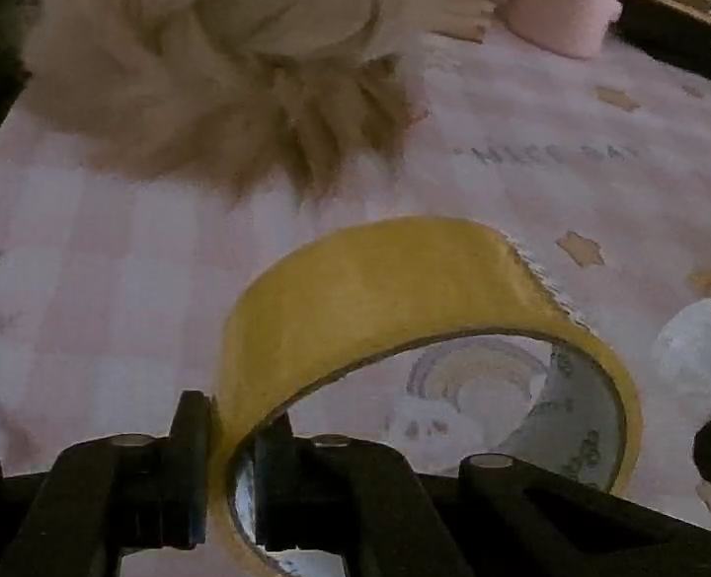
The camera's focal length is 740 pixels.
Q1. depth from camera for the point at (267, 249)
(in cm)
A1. 30.9 cm.

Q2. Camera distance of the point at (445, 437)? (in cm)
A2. 26.1 cm.

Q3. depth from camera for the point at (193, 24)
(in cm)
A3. 30.9 cm.

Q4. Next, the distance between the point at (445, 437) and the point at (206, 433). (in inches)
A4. 6.3 in.

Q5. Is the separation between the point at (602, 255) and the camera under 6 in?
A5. Nope.

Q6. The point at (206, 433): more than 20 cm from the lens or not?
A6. Nope.

